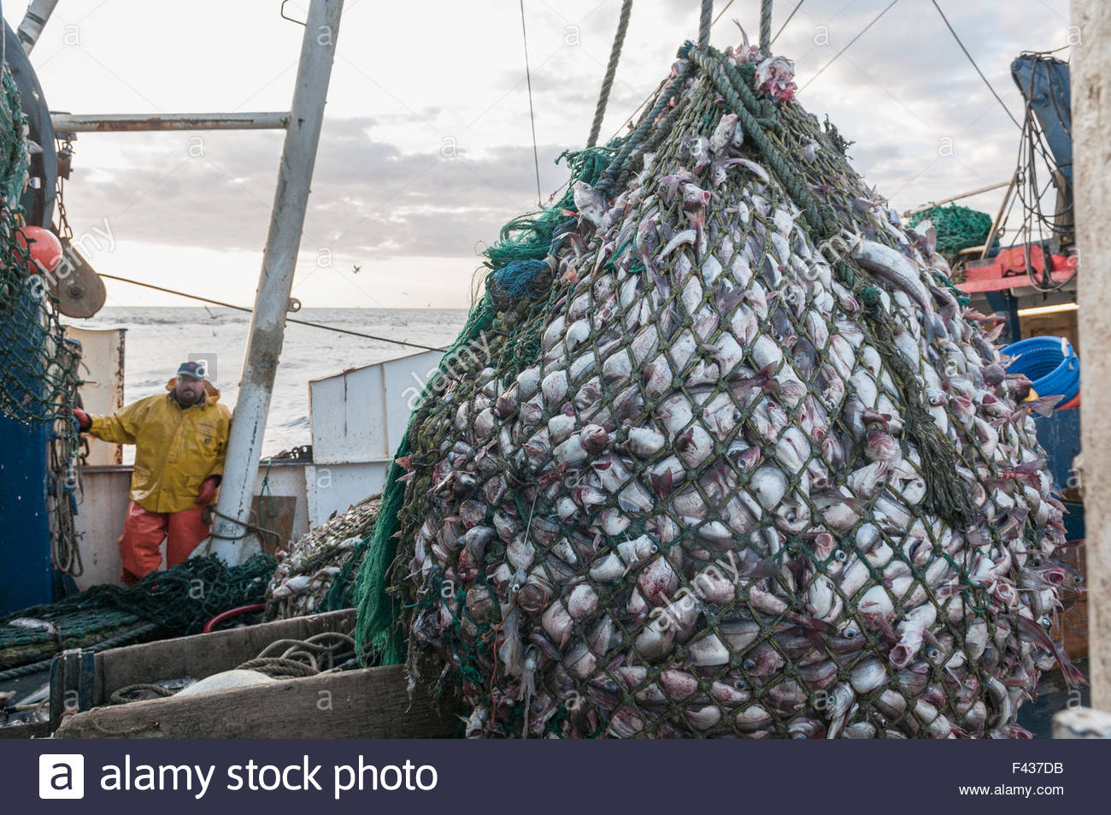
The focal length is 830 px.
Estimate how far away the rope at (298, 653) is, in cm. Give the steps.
Edges: (239, 667), (354, 647)
Physical size ≈ 40.0 cm
Size in pixels = sqrt((354 - 239)^2 + (667 - 647)^2) = 117 px
Distance = focal length * physical size / size in pixels = 830 * 40.0 / 117 = 283.8 cm
